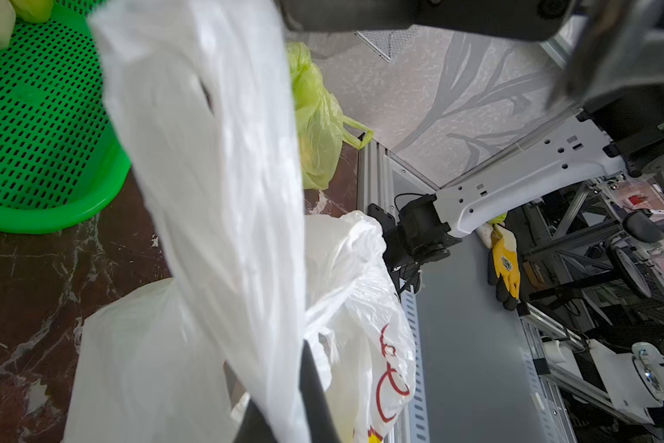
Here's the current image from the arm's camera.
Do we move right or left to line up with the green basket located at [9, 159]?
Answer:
My answer: left.
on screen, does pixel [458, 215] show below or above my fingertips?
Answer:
Pixel [458, 215] appears above the fingertips in the camera image.
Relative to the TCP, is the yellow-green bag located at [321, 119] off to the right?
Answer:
yes
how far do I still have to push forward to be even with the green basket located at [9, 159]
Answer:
Approximately 22.7 centimetres.
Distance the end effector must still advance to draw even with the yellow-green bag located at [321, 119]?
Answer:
That'd be 36.8 centimetres.
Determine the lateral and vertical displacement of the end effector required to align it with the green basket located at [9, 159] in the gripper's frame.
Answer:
Move the gripper 29.5 centimetres left and 2.7 centimetres down.
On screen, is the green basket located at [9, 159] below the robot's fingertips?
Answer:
No.
